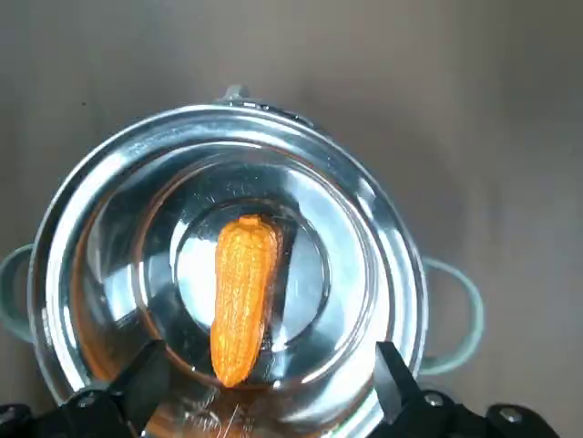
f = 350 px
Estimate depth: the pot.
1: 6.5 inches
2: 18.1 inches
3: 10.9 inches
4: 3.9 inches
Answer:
3: 10.9 inches
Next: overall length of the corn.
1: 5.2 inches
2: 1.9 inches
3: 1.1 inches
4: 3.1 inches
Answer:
1: 5.2 inches
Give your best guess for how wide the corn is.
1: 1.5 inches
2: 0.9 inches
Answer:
1: 1.5 inches
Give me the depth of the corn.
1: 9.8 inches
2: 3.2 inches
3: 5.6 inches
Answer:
1: 9.8 inches
